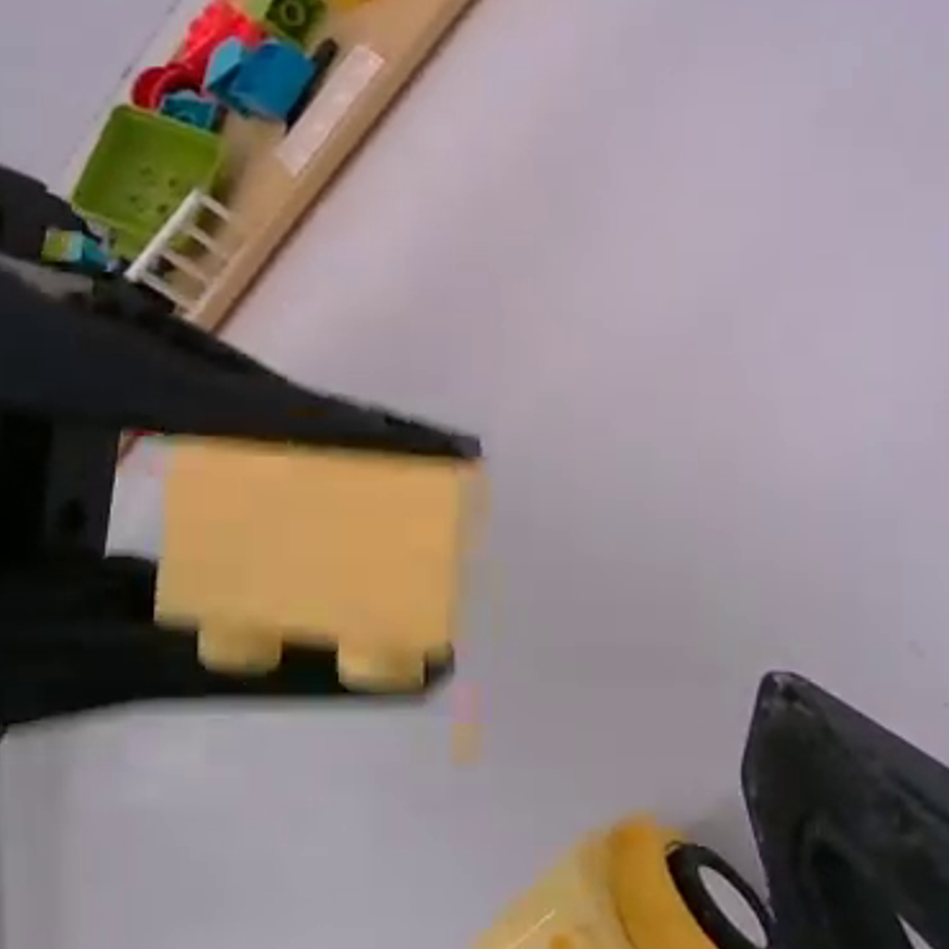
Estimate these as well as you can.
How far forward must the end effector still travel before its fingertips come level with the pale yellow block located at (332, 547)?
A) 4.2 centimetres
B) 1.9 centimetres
B)
